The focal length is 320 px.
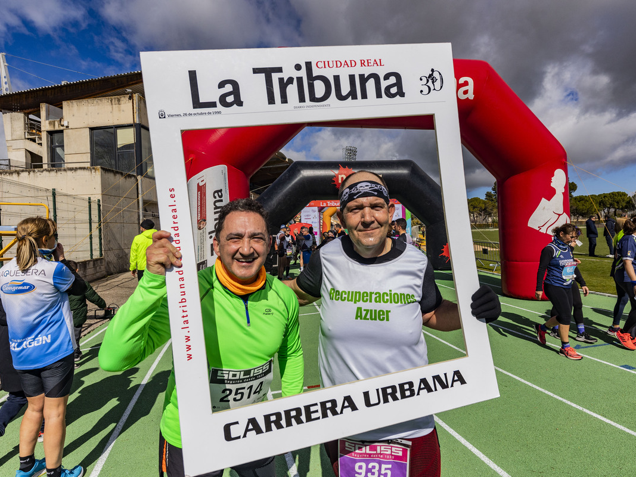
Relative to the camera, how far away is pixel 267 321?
1.49 m

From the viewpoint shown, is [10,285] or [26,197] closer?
[10,285]

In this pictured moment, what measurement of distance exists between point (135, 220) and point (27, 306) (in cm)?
1285

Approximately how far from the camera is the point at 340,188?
64.5 inches

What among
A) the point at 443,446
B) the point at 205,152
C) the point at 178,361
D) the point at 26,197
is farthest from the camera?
the point at 26,197

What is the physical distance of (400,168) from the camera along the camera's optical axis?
21.6ft

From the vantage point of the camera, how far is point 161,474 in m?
1.60

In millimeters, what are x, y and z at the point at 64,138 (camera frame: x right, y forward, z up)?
(-12142, 16127, 4830)

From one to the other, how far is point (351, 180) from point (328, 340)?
0.77 meters

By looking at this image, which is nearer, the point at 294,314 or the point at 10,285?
the point at 294,314

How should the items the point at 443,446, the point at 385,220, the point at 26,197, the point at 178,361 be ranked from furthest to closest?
the point at 26,197 → the point at 443,446 → the point at 385,220 → the point at 178,361

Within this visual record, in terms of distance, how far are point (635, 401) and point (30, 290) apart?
18.3 feet

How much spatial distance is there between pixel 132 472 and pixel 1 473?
1.05 m

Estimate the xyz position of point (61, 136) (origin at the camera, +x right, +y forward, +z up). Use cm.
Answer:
(-1316, 1729, 527)

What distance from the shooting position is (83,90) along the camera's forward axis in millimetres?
18561

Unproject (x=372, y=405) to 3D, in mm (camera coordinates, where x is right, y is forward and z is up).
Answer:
(207, 1208, -631)

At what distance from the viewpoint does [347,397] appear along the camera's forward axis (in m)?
1.20

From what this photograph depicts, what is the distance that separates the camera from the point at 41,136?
780 inches

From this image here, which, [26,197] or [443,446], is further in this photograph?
[26,197]

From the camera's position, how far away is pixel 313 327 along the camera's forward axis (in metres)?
6.50

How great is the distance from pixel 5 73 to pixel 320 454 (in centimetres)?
3315

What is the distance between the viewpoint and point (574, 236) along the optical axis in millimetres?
4301

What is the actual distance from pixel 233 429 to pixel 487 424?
284 centimetres
